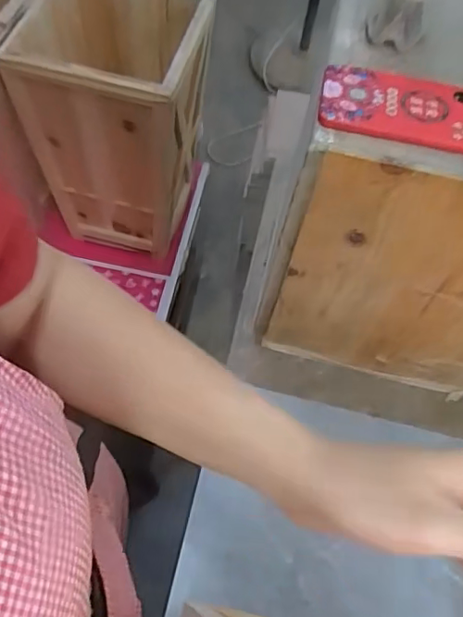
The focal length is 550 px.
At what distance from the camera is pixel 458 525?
255 millimetres

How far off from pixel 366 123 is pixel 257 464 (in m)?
0.324

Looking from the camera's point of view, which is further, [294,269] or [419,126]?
[294,269]

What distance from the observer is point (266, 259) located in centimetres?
83.0

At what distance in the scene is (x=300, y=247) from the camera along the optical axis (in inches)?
22.21

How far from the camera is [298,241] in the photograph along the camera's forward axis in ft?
1.828

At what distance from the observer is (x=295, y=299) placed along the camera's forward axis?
2.156 feet

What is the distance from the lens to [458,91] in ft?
1.650

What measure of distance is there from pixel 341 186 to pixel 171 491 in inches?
43.39

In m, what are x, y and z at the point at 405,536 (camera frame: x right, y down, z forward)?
(0.081, 0.106, 0.261)

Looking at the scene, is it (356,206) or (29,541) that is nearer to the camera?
(29,541)

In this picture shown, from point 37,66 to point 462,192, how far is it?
0.579 m

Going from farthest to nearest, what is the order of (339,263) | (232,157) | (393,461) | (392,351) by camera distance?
(232,157) → (392,351) → (339,263) → (393,461)

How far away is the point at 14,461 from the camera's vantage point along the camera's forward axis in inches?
8.44

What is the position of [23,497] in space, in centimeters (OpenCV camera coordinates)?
(-8.0, 7.3, 21.2)

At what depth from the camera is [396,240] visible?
524mm

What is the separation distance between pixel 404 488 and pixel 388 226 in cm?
29.6

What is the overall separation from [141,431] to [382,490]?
149 millimetres

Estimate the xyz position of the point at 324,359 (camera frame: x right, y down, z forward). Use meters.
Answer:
(0.127, 0.070, 0.762)

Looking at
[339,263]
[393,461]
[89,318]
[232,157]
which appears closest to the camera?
[393,461]

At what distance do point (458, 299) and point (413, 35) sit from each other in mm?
267

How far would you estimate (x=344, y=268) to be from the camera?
57.7 centimetres

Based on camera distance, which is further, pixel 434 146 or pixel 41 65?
pixel 41 65
